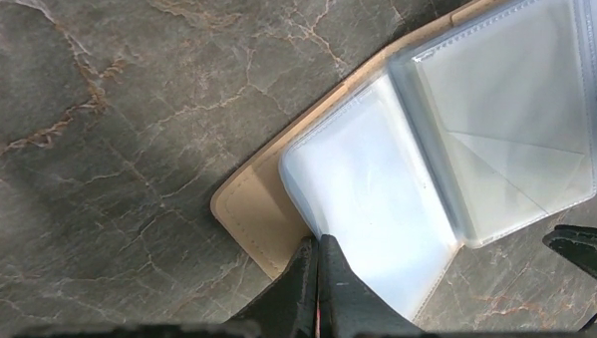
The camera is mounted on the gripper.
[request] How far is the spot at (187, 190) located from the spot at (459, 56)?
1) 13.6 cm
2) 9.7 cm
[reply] 2
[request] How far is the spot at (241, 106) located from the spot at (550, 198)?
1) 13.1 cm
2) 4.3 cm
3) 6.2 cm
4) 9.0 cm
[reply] 1
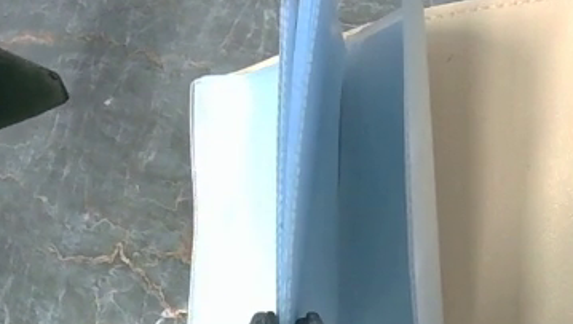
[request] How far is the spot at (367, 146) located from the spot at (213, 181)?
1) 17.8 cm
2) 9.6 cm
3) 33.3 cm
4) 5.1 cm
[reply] 2
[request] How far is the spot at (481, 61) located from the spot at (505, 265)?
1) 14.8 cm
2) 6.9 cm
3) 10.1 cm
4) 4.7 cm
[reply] 4
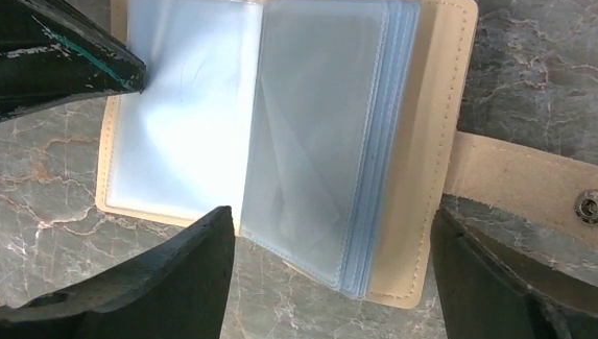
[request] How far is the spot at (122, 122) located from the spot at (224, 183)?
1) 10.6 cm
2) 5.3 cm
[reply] 2
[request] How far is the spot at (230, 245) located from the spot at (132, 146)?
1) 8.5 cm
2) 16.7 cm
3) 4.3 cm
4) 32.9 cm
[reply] 1
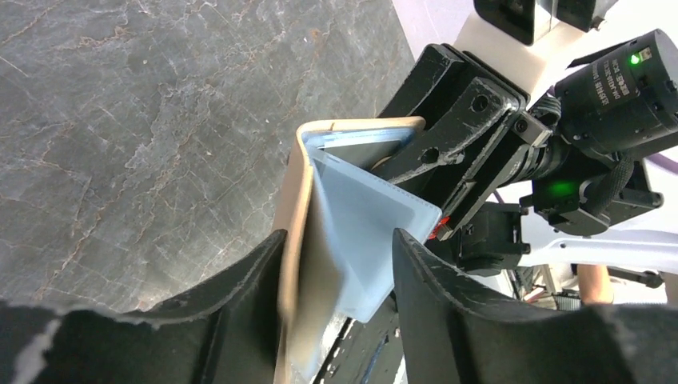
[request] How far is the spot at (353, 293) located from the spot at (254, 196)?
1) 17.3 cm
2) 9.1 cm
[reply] 1
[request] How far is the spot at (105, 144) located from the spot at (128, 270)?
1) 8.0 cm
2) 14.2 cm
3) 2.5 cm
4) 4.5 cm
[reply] 1
